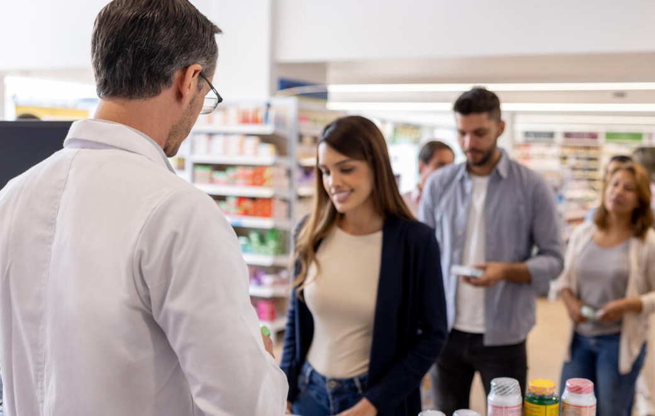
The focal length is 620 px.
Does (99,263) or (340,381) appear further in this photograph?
(340,381)

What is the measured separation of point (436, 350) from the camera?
1.97 meters

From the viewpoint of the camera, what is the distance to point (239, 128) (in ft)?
20.1

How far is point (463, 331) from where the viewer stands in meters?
2.67

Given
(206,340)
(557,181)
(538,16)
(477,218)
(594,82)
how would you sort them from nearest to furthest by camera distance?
(206,340), (477,218), (538,16), (594,82), (557,181)

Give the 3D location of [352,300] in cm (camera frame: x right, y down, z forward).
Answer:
(8, 30, 200)

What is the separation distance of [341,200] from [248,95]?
446 centimetres

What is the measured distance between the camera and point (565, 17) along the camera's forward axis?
5.04 meters

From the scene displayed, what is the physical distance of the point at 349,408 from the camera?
77.3 inches

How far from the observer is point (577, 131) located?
15.2 m

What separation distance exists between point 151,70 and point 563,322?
7589mm

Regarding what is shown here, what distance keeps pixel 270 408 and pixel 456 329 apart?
5.99 feet

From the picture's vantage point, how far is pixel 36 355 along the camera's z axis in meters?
1.01

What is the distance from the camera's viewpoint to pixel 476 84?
8.53m

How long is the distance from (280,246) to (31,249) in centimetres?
531

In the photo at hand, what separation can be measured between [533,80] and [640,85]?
49.0 inches

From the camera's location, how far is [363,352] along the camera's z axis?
78.9 inches

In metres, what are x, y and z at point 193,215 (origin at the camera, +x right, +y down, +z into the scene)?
(-0.21, 0.01, 0.95)

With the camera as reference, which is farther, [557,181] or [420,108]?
[420,108]

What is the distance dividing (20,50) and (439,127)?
11931mm

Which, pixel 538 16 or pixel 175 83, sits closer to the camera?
pixel 175 83

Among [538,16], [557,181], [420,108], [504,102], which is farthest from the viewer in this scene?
[420,108]

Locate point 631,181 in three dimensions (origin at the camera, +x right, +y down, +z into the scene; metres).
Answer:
(1.61, -0.14, 3.26)
